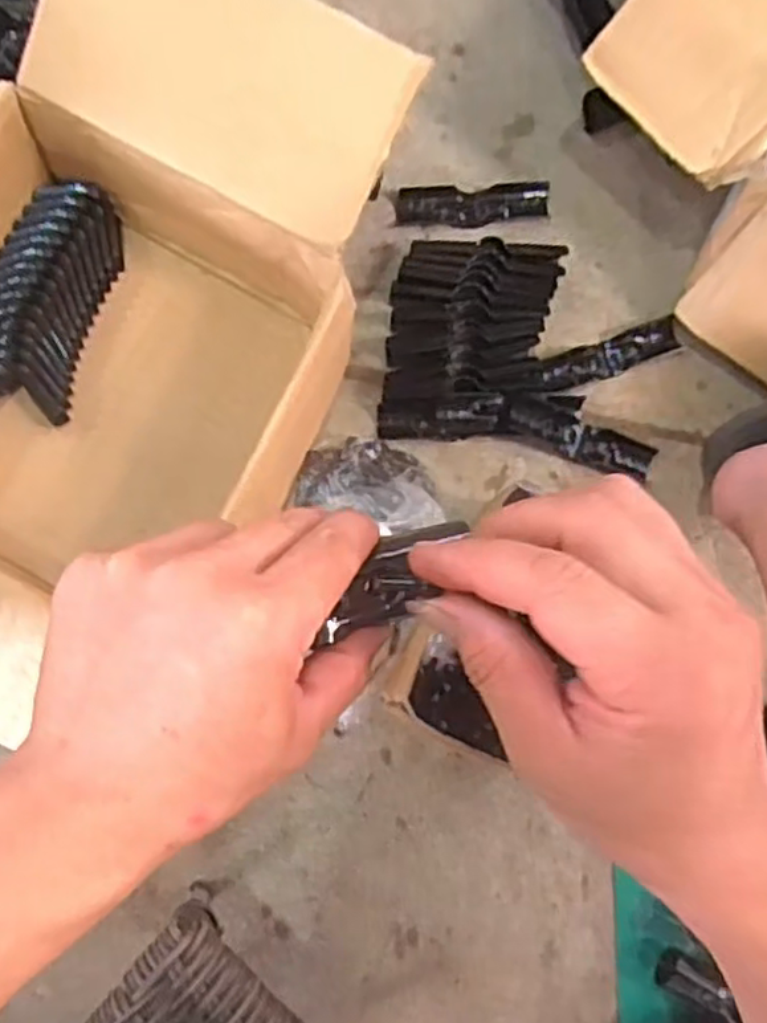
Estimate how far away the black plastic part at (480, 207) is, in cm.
73.9
